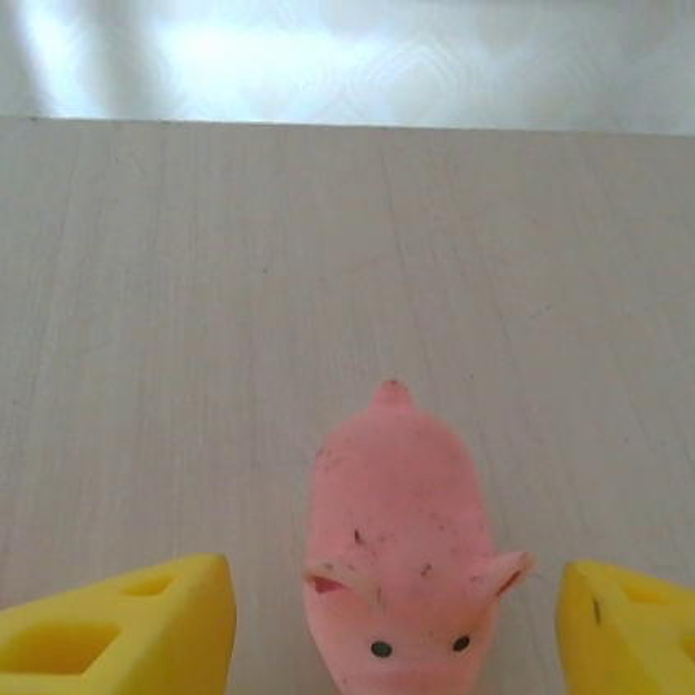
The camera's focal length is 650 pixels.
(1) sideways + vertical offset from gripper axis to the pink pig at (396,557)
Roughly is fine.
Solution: left 0 cm and up 1 cm
